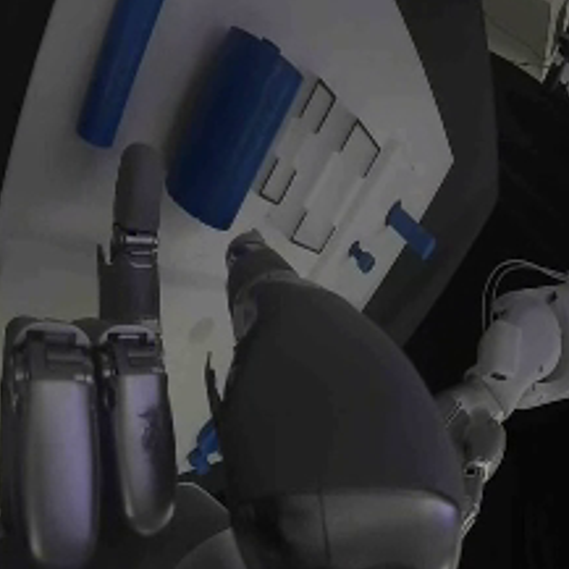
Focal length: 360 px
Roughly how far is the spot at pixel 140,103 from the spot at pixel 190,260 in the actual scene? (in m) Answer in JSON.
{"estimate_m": 0.080}
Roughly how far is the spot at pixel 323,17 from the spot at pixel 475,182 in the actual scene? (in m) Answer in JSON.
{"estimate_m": 0.446}
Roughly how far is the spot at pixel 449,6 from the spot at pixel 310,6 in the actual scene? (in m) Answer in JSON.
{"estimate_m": 0.157}
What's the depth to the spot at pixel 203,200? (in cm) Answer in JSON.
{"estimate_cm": 13.2}
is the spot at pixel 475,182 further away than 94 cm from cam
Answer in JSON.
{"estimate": false}
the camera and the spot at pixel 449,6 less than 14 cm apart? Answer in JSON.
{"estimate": false}
